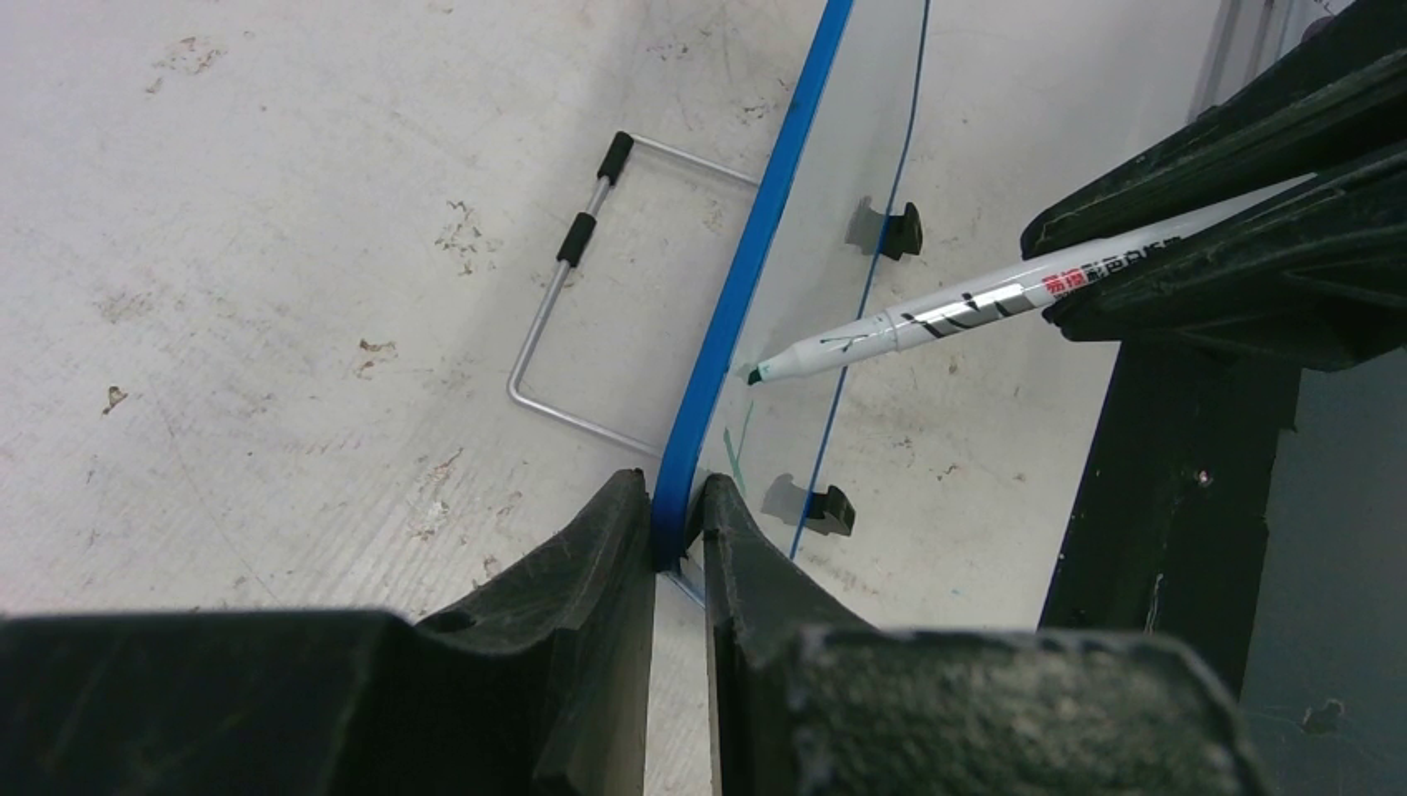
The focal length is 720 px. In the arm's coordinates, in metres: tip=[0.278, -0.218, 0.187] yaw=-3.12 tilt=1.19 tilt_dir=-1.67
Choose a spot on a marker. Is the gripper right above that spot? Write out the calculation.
Marker: at (946, 315)
Where the gripper would land: (674, 488)
Error right in the image ~ 0.051 m
Error up in the image ~ 0.036 m
Image right, in the arm's axes = (cos(yaw), sin(yaw)) = (cos(-3.12), sin(-3.12)) = (-1.000, -0.022)
Image up, in the arm's axes = (-sin(yaw), cos(yaw)) = (0.022, -1.000)
Move = error right * image right + error up * image up = 0.051 * (-1.000, -0.022) + 0.036 * (0.022, -1.000) = (-0.050, -0.037) m
Target = tip + move = (0.278, -0.218) + (-0.050, -0.037) = (0.228, -0.255) m
Distance to move = sqrt((-0.050)**2 + (-0.037)**2) = 0.062 m
Lined up (within 0.02 m)? 0.062 >= 0.02, so no
